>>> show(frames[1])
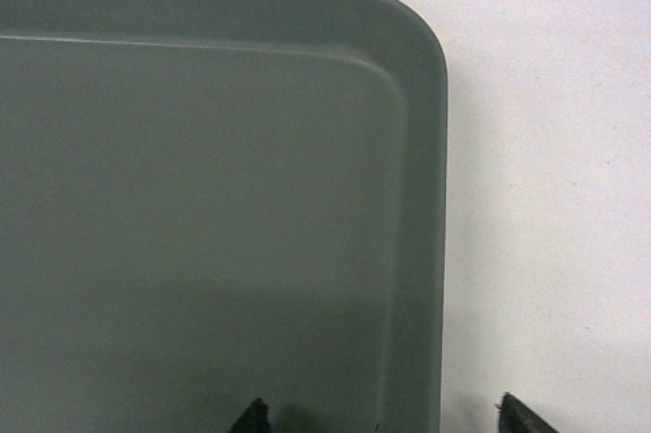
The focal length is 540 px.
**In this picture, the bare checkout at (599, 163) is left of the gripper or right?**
To reach the bare checkout at (599, 163), the hand has to go right.

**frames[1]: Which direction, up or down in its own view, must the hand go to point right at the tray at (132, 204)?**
To face the tray at (132, 204) head-on, the arm should shift in its camera frame up.

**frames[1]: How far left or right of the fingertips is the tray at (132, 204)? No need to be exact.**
The left/right displacement of the tray at (132, 204) relative to the tool tip is 0.06 m to the left.

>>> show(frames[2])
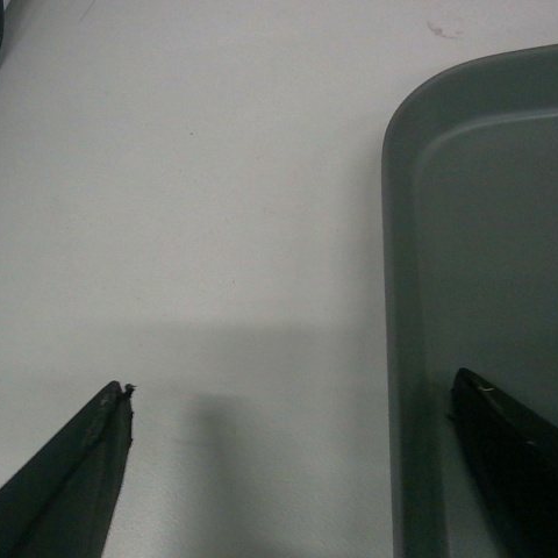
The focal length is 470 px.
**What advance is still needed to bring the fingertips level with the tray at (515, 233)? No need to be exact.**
Along where the gripper points, the separation between its tips and the tray at (515, 233) is 0.03 m.

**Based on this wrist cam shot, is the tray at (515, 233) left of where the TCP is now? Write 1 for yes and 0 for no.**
0

